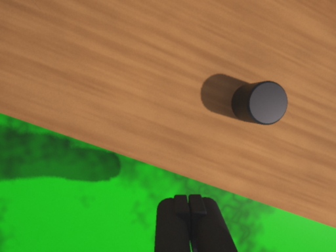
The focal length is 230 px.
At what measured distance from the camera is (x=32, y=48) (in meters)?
0.137

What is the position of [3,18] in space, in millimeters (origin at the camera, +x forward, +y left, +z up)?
(133, 95, 62)

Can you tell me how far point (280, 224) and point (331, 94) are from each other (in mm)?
103

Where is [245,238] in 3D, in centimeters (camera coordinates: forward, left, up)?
(17.1, -5.7, -8.4)

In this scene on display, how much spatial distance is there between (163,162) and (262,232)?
0.306 feet

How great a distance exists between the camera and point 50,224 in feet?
0.490

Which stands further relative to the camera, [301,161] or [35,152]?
[301,161]

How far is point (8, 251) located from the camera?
0.147 meters

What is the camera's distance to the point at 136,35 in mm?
145

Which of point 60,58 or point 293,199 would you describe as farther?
point 293,199

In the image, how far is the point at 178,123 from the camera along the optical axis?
0.506 feet

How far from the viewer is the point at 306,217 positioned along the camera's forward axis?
0.176 m

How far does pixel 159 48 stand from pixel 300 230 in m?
0.171

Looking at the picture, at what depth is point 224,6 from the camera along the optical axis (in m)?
0.151

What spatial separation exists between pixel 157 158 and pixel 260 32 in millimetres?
110

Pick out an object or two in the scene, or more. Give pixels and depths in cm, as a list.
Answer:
- cylinder (260, 102): 13.5 cm

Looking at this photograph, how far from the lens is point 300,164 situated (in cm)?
17.1
